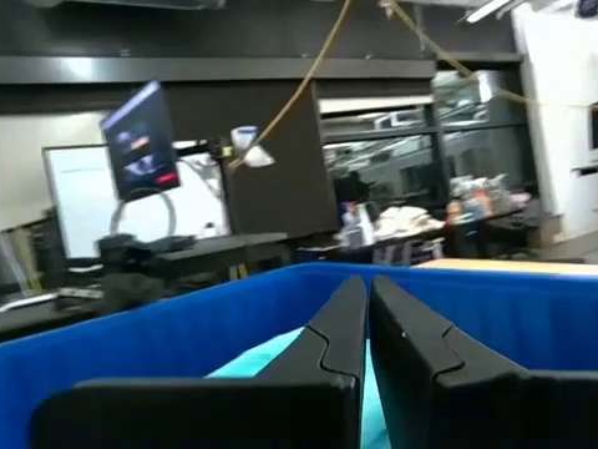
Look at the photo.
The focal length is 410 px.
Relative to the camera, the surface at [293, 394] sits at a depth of 34 millimeters.
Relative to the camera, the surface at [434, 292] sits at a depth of 396 millimeters.
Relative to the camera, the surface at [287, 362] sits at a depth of 60 millimeters.
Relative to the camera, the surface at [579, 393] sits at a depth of 32 millimeters.
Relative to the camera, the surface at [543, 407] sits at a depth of 33 millimeters.
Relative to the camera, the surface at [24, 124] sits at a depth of 2760 millimeters.
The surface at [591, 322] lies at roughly 273 millimeters from the camera.
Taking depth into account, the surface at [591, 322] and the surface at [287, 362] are 305 millimeters apart.
